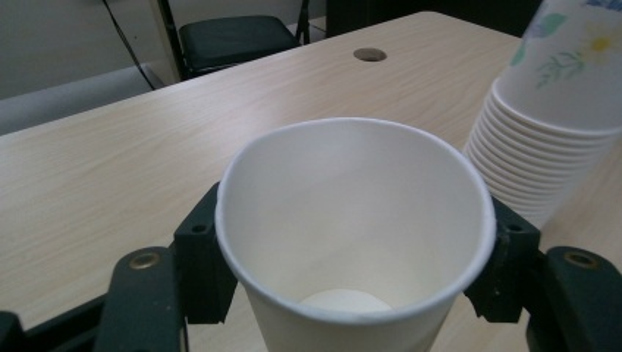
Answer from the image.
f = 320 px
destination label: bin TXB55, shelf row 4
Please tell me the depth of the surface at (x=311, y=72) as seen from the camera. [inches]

I'd say 16.8 inches.

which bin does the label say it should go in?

it should go in bin TXB55.

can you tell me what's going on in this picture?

a black gripper is around an empty white cup above a light wood-look table, with a stack of flower-patterned cups to the right and a dark chair behind.

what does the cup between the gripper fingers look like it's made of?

white paper

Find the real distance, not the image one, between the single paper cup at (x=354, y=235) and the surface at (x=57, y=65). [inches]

approx 59.3 inches

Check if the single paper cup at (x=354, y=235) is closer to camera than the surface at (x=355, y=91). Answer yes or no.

yes

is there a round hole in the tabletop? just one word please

yes

